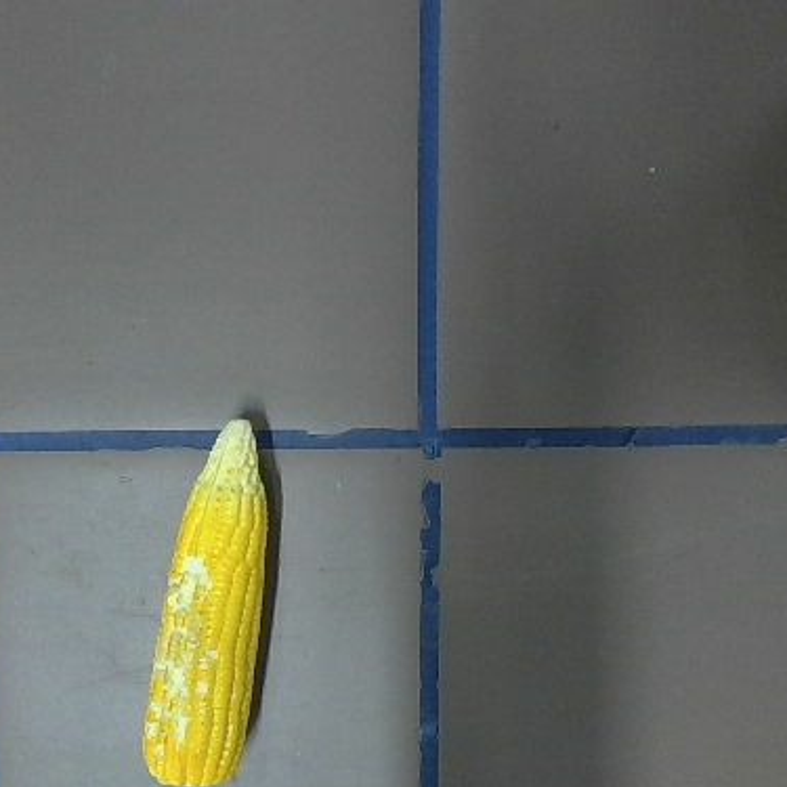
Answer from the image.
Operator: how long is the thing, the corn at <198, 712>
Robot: ~18.3cm
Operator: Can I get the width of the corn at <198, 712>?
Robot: ~4.6cm
